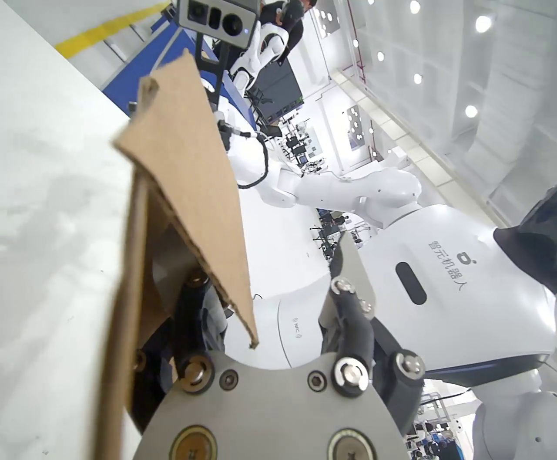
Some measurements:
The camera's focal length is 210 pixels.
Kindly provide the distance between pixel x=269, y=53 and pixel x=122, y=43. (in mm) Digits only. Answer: 1337
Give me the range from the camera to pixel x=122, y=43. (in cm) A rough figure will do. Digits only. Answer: 173
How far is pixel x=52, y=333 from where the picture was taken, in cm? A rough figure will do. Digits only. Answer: 24
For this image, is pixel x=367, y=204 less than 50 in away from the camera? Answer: yes
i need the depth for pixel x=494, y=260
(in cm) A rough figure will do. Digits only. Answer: 28
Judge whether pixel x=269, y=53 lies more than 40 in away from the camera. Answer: yes
